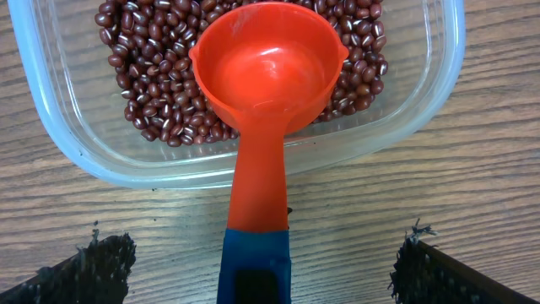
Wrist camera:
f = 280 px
Input: To center the bowl at column 66, row 33 on the gripper's axis, what sideways and vertical motion is required? Use centimeters. Number only. Use signs: + is right and up.
Output: [-12.4, 6.7]
Input: How far does the orange scoop at column 268, row 53 sit from the gripper fingertips? Use centimeters. Number only.
Output: 8.9
Input: Please report the distance between the lens and the bowl at column 66, row 33. Use centimeters. Number only.
Output: 16.7
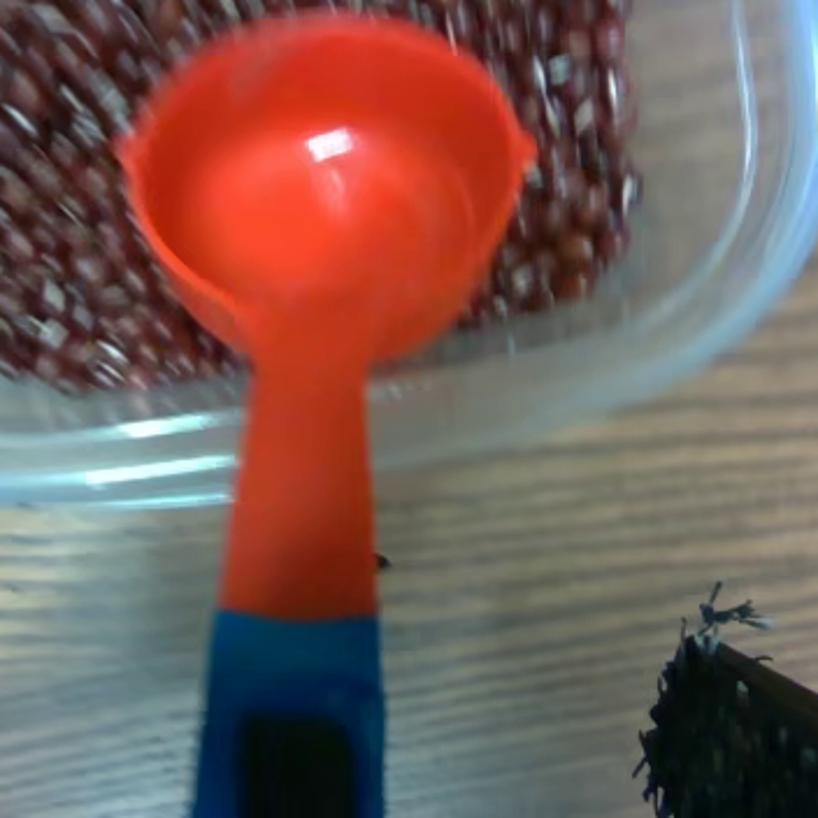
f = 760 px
Input: To center the scoop at column 326, row 154 on the gripper's axis, what sideways and vertical motion is required? Use centimeters. Number only. Count right and up as positive.
Output: [0.4, 5.4]
Input: How far does the bowl at column 693, row 280 sit from the gripper fingertips? Use centimeters. Number only.
Output: 13.8
Input: Please report the distance between the lens and the scoop at column 326, row 154. Use centimeters. Number only.
Output: 13.6
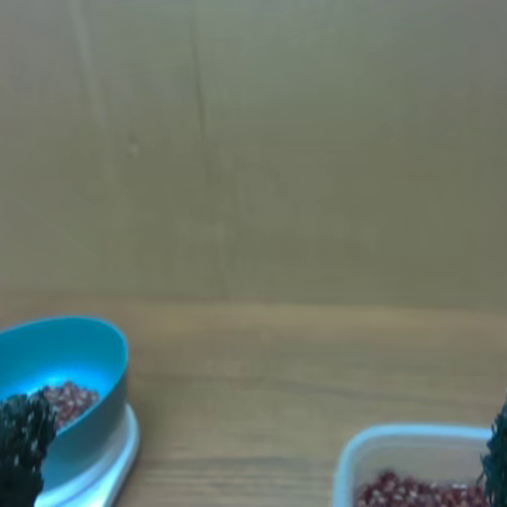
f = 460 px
Input: How far does the bowl at column 59, row 349 sit from the gripper fingertips? Use centimeters. Number only.
Output: 41.1
